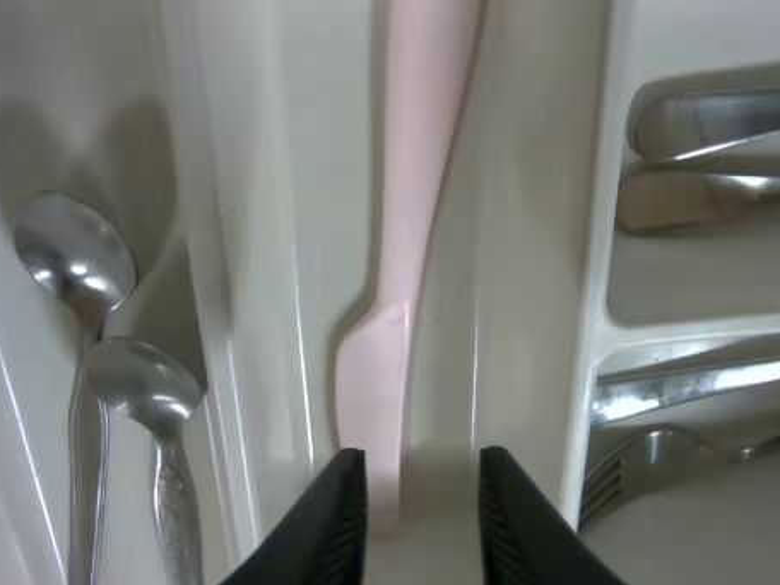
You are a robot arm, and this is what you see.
Question: how far is the fork at <667, 455> away from the gripper tips
Options: 0.205 m | 0.142 m
Answer: 0.142 m

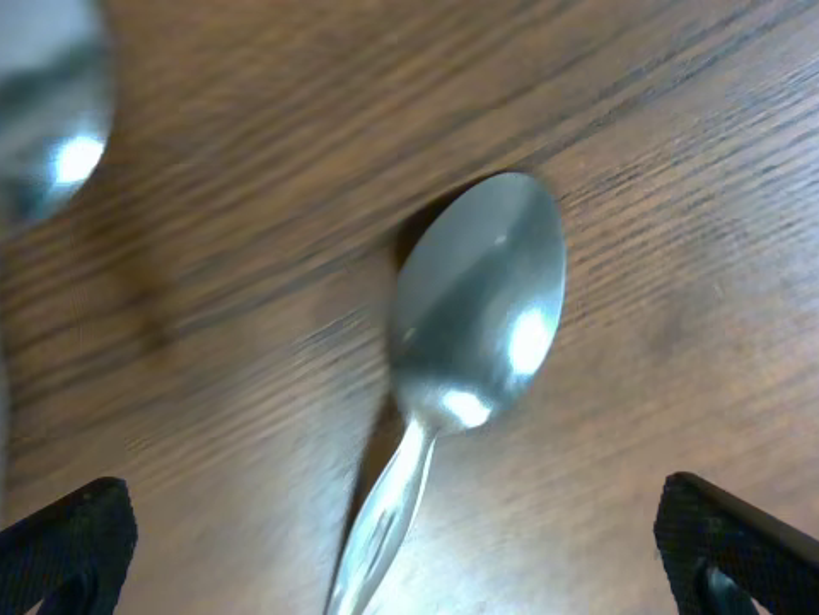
Question: how far is the metal spoon at <475, 318> away from the gripper tips
Options: 0.035 m | 0.053 m | 0.079 m
Answer: 0.035 m

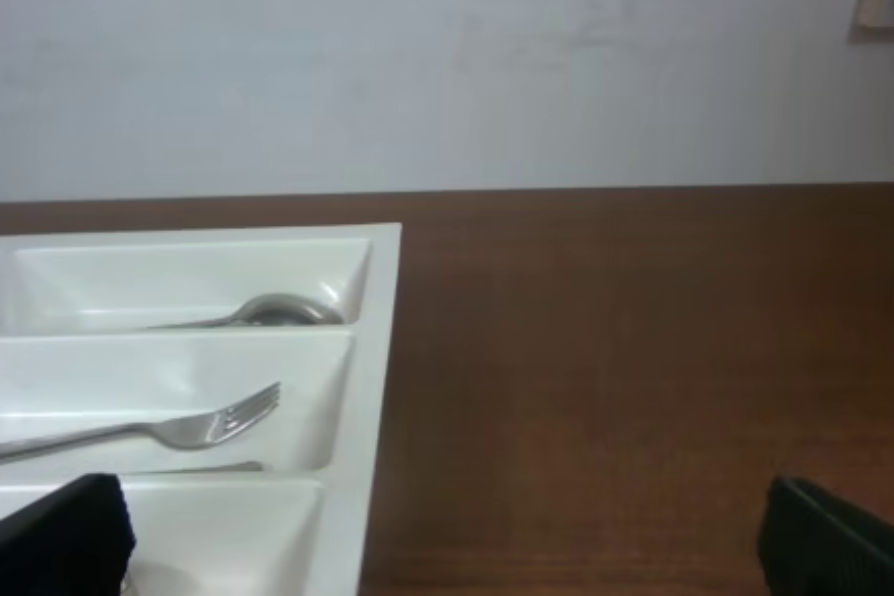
Question: how far is the metal spoon at <276, 309> away from the gripper tips
Options: 0.594 m | 0.351 m | 0.208 m
Answer: 0.351 m

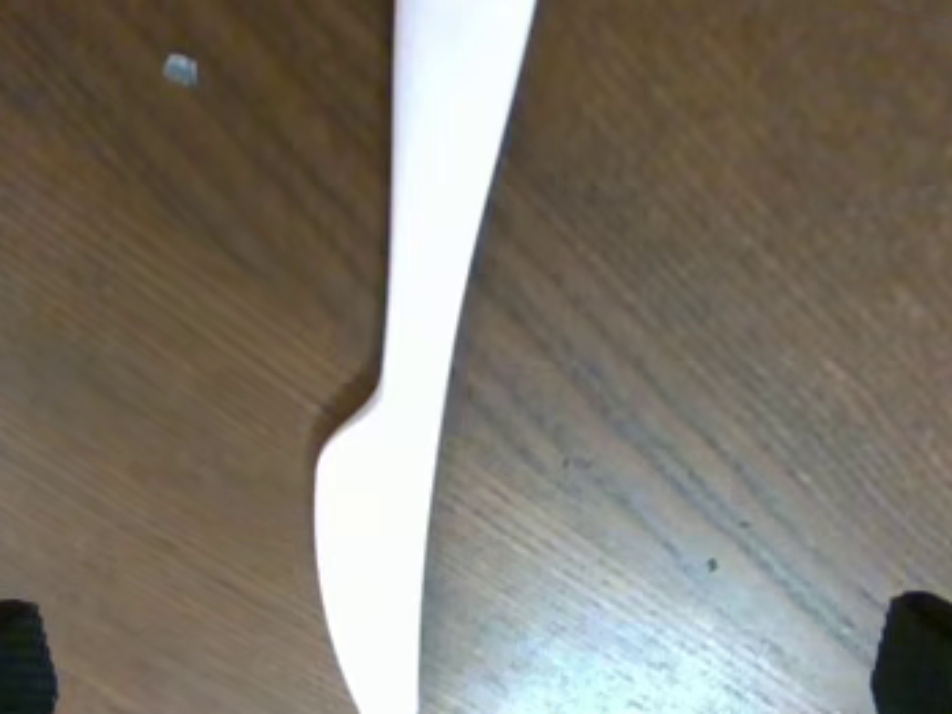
Question: how far is the small pale fleck at <179, 67> away from the gripper tips
Options: 0.066 m | 0.044 m | 0.029 m | 0.099 m
Answer: 0.099 m

